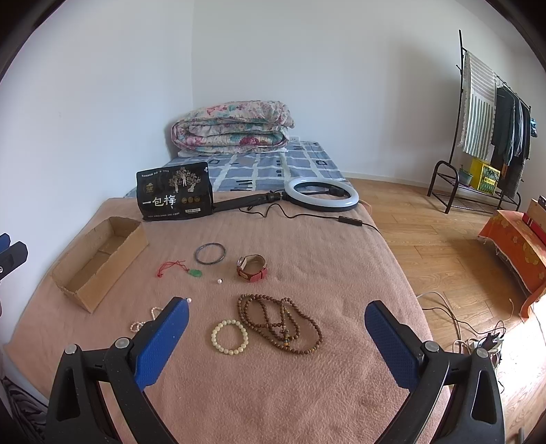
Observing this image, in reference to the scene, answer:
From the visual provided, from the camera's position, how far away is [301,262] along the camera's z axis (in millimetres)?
435

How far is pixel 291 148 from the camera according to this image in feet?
4.599

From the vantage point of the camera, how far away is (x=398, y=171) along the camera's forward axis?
173.5 cm

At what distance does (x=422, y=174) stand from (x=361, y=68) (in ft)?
3.845

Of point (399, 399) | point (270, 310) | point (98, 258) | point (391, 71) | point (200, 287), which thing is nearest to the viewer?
point (399, 399)

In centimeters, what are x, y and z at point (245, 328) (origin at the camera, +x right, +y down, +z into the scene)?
(-4.4, 16.6, 30.2)

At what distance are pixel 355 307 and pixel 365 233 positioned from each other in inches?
9.59

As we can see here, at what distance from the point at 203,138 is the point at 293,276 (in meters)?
1.098

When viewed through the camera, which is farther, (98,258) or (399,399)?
(98,258)

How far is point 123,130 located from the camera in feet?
2.455

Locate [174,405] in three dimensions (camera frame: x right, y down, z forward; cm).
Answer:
(-13.6, 24.5, 18.3)

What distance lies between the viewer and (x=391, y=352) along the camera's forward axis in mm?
68

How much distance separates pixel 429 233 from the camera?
3.607 ft

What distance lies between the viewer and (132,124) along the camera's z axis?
80.2 centimetres

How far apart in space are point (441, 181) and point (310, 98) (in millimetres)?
1530

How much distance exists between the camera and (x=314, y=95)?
145.5 centimetres

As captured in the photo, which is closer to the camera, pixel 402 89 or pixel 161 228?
pixel 161 228

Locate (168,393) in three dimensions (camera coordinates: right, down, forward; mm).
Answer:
(-149, 236, 198)

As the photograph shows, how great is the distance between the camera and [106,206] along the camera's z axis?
0.653m

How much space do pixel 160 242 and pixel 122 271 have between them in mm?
134

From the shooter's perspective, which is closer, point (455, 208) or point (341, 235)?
point (341, 235)

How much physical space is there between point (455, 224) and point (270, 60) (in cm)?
190.1

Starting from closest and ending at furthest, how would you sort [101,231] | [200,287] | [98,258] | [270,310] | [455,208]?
[270,310]
[200,287]
[98,258]
[101,231]
[455,208]
